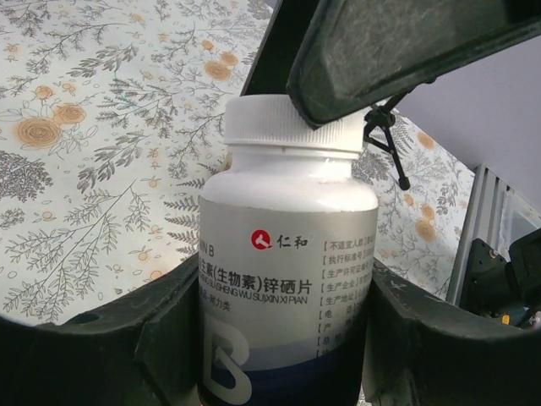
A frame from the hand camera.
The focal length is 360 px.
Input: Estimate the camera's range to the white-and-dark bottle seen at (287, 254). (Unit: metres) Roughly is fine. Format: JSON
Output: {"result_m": 0.08}
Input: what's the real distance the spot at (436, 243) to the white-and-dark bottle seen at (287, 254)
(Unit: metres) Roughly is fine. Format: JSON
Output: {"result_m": 0.54}
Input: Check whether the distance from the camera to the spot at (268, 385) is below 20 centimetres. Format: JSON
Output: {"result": true}
